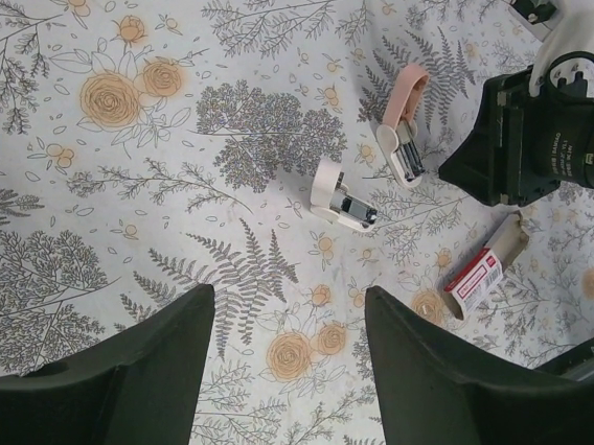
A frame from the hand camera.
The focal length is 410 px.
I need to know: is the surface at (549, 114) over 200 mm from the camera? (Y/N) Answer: Y
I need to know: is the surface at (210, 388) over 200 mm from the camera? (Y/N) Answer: Y
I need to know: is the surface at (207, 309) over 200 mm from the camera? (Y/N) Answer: N
